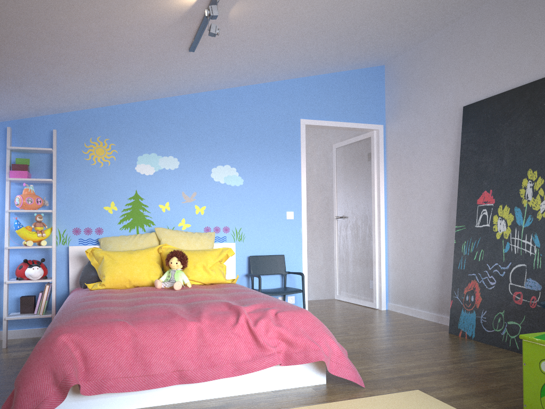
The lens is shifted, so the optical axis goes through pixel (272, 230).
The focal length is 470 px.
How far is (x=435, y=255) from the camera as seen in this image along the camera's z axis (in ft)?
15.3

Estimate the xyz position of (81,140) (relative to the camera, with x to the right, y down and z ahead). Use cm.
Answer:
(-176, -83, 436)

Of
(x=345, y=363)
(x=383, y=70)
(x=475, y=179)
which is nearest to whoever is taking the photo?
(x=345, y=363)

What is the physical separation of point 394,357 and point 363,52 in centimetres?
297

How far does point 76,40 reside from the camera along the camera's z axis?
2825 mm

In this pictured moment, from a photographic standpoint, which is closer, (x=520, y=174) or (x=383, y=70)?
(x=520, y=174)

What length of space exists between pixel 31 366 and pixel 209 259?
6.30 feet

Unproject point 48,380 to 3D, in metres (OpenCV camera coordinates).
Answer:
(-1.06, 0.71, 2.23)

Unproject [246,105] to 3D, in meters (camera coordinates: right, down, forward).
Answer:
(-0.27, -1.30, 4.89)

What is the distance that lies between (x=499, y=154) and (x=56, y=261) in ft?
12.8

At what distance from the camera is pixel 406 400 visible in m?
2.50

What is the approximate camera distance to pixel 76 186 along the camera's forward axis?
4.34m

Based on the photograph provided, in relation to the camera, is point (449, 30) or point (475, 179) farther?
point (449, 30)

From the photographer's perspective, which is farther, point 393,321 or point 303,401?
point 393,321

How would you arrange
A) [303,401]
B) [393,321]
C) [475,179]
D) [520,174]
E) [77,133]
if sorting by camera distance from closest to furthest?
[303,401]
[520,174]
[475,179]
[77,133]
[393,321]

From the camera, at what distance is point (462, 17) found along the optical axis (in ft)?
13.9

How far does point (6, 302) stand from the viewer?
3866 millimetres

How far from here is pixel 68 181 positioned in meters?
4.32

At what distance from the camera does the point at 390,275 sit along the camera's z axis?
539 centimetres

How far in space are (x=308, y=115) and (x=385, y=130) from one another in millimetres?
970

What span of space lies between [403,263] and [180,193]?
2.50 m

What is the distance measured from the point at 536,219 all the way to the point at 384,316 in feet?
6.60

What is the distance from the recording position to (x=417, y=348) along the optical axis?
3639 millimetres
